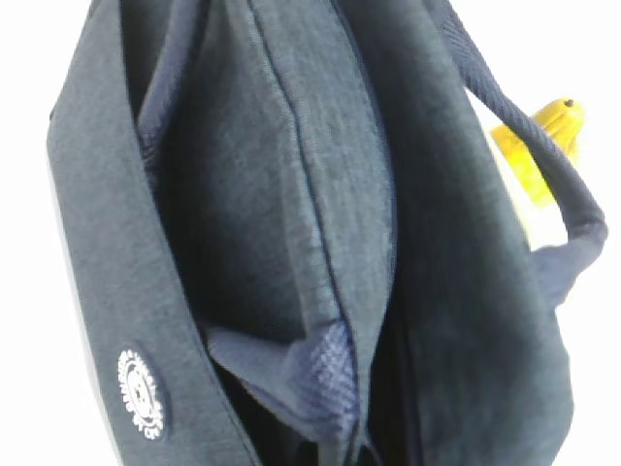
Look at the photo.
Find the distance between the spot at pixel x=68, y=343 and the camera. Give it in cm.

26

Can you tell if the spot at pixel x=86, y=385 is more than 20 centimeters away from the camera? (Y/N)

Y

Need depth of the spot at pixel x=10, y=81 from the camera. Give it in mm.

293

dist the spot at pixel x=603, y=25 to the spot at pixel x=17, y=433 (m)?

0.64

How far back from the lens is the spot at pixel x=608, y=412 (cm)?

37

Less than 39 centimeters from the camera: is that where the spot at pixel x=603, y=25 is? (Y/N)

N

